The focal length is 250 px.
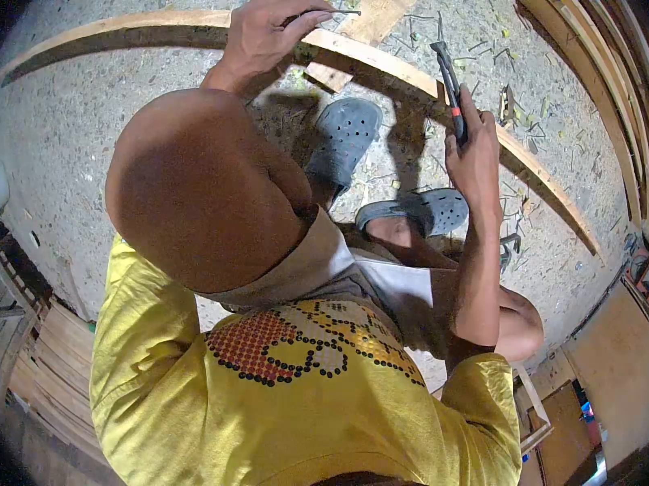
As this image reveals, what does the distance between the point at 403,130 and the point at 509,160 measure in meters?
0.344

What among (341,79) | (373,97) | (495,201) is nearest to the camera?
(495,201)

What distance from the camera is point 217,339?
0.202 m

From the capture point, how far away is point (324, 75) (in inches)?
14.25

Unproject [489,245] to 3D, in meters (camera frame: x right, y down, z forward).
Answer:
(0.215, 0.005, 0.275)

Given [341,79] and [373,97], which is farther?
[373,97]

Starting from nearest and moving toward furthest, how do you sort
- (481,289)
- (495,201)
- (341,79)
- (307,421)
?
(307,421) < (495,201) < (481,289) < (341,79)

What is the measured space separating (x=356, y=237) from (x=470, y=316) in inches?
15.46

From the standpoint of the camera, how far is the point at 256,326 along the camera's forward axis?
0.748 ft

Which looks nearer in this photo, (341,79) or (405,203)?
(341,79)

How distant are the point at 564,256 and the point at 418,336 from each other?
1.039 metres

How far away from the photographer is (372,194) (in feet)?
1.944

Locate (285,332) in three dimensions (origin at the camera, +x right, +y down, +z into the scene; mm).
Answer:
(-37, 86, 227)

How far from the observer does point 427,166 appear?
0.545 meters

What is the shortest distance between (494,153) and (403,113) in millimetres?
292

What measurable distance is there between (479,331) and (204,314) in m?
0.830

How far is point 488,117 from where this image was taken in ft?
0.856

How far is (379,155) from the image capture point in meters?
0.534

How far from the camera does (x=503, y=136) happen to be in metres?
0.321

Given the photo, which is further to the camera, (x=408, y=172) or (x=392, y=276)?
(x=408, y=172)

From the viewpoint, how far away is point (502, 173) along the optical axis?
549mm

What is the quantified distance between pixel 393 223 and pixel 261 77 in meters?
0.433

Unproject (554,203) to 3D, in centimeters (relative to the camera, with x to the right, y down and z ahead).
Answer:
(84.4, -14.3, 61.2)
